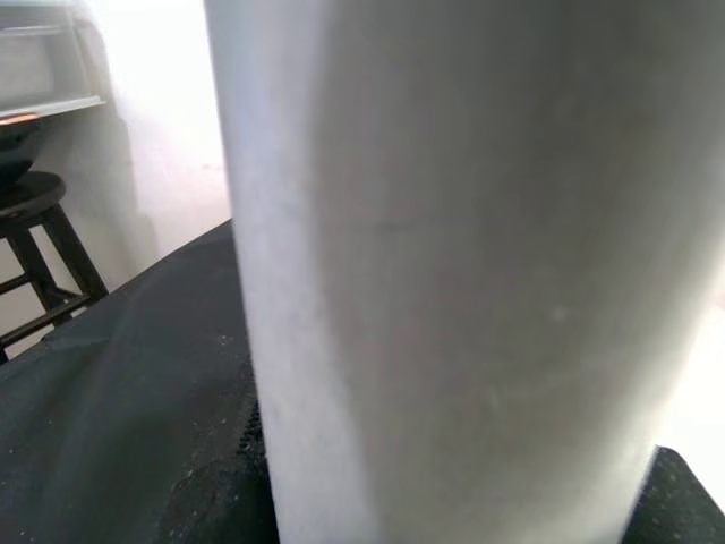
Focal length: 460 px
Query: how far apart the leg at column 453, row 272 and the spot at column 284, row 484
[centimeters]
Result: 4.1
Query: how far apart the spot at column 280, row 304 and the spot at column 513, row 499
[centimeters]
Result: 3.9
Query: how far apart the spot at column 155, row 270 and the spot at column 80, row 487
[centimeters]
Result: 19.5
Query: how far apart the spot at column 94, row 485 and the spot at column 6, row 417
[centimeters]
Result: 8.1
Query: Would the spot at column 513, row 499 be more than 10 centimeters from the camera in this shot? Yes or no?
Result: no
